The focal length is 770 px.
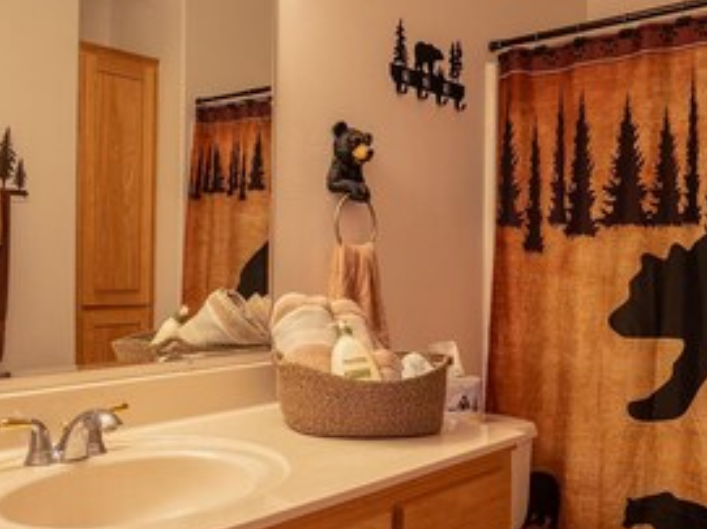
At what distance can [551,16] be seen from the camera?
2.80 meters

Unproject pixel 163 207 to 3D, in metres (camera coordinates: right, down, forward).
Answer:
(-0.39, -0.12, 1.55)

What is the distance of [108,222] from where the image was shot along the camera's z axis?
4.77ft

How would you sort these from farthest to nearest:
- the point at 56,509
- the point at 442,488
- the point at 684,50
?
1. the point at 684,50
2. the point at 442,488
3. the point at 56,509

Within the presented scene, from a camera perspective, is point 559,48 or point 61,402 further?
point 559,48

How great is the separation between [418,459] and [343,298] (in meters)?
0.56

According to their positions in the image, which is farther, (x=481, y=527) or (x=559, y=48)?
(x=559, y=48)

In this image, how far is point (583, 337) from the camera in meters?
2.30

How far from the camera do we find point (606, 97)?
229 cm

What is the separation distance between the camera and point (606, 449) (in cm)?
226

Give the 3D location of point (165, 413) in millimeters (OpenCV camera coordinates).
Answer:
(-377, 295, 1503)

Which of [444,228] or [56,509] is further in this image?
[444,228]

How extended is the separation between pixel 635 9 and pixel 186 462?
2.43 metres

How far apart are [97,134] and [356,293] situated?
2.46 feet

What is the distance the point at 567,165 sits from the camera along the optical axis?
2.34 metres

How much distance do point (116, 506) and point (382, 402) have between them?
0.51 metres

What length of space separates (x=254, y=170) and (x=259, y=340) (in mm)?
383

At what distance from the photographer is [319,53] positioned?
74.3 inches

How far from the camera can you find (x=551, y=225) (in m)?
2.37

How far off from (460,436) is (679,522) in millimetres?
980

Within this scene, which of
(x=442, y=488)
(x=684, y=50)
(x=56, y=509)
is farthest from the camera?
(x=684, y=50)

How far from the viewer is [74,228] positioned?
1.40 meters

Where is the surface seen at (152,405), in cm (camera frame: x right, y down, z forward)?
(-40, 28, 148)
